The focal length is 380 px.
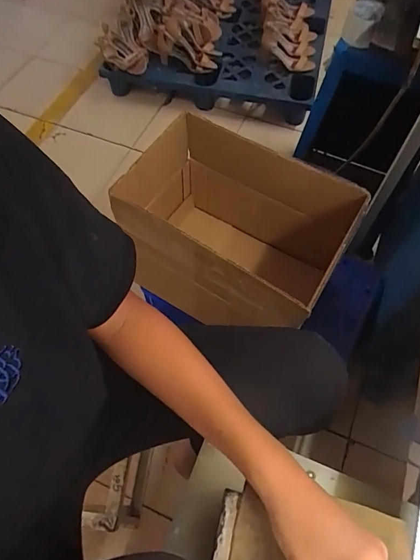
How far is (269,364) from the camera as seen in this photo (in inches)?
20.04

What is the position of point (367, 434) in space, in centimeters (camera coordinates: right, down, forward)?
(48.0, 47.1, 116.3)

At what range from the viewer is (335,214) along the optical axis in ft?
2.925

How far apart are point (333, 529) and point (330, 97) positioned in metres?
1.204

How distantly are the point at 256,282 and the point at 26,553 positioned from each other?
487mm

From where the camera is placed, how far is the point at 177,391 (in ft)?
1.248

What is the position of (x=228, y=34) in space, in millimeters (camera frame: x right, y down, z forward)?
(120, -1574, 2443)

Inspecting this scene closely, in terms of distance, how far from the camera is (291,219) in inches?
39.27

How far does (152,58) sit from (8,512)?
2283mm

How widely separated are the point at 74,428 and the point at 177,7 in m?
2.098

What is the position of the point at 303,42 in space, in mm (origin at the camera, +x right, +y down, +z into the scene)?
(534, -1364, 2187)

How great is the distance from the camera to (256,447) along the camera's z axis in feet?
1.082

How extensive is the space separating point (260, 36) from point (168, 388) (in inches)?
96.81

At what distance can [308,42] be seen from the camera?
216.7 centimetres

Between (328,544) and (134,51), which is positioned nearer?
(328,544)

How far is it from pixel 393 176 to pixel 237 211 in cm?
41.9

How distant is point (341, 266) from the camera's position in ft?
3.717

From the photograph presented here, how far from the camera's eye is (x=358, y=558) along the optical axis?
0.269 metres

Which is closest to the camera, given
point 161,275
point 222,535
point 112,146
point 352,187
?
point 222,535

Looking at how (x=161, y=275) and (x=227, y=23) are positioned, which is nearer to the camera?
(x=161, y=275)

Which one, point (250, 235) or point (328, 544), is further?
point (250, 235)

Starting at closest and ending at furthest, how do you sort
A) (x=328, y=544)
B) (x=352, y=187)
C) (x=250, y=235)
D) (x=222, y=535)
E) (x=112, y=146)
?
(x=328, y=544) < (x=222, y=535) < (x=352, y=187) < (x=250, y=235) < (x=112, y=146)

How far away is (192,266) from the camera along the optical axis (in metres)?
0.789
